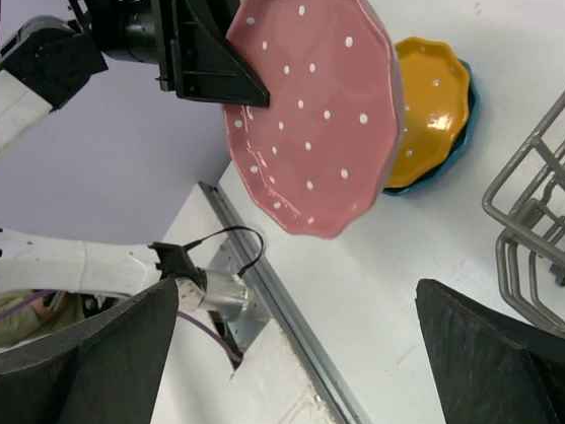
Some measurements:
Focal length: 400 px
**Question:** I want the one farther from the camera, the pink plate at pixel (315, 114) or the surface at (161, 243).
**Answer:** The surface at (161, 243).

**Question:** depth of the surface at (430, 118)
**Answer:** 46.2 cm.

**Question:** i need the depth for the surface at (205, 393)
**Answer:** 67.7 cm.

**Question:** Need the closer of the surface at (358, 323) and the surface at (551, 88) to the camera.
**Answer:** The surface at (551, 88).

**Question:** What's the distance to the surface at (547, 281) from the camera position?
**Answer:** 35.5 cm.

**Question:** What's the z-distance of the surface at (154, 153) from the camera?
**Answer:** 79.8 cm.

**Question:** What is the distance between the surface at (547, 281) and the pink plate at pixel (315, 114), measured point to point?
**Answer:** 26.6 cm.

